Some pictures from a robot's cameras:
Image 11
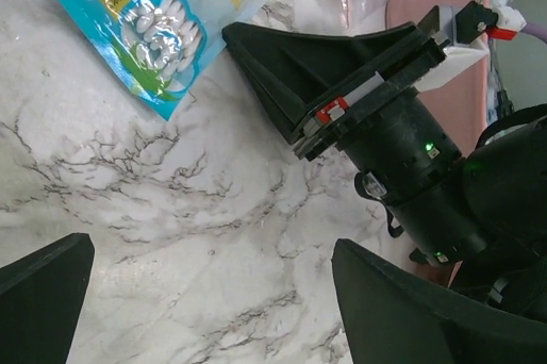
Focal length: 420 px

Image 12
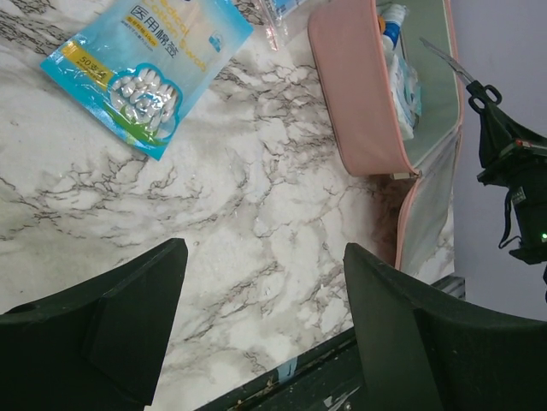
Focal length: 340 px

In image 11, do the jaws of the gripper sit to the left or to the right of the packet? right
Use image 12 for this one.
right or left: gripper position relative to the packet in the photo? right
